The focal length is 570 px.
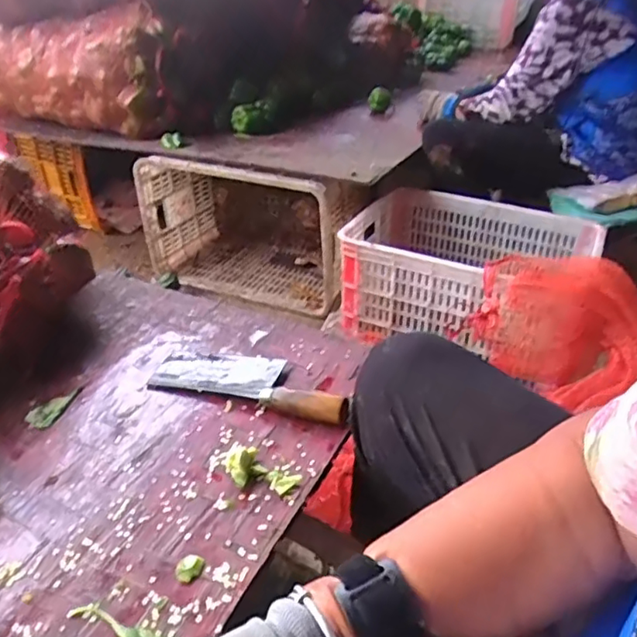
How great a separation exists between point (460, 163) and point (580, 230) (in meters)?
0.341

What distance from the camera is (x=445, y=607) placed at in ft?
0.969

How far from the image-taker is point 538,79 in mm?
1399

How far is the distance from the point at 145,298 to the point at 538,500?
2.186 ft

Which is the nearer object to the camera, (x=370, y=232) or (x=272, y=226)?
(x=370, y=232)

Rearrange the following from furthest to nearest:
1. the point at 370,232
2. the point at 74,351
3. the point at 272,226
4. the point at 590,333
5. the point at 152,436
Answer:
the point at 272,226 → the point at 370,232 → the point at 590,333 → the point at 74,351 → the point at 152,436

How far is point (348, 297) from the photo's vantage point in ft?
4.054

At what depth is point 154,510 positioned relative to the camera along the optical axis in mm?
540

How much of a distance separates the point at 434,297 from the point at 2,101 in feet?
4.328

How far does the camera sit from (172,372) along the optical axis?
0.702 meters

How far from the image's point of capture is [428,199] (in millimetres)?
1415

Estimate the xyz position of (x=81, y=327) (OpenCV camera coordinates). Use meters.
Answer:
(-0.302, 0.011, 0.753)

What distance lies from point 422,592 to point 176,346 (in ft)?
1.747

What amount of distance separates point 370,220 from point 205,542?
0.950 m

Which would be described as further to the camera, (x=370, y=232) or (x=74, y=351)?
(x=370, y=232)

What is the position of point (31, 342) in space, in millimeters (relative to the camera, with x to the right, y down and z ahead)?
(-319, 25, 659)

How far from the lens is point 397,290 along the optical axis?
45.81 inches

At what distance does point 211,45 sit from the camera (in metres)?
1.766

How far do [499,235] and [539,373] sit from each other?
1.340 ft

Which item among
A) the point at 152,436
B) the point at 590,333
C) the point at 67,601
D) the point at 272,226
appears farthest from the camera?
the point at 272,226

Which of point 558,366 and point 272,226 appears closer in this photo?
point 558,366

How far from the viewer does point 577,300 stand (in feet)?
3.207

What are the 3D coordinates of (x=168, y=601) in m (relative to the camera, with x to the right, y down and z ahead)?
(-0.117, 0.223, 0.468)
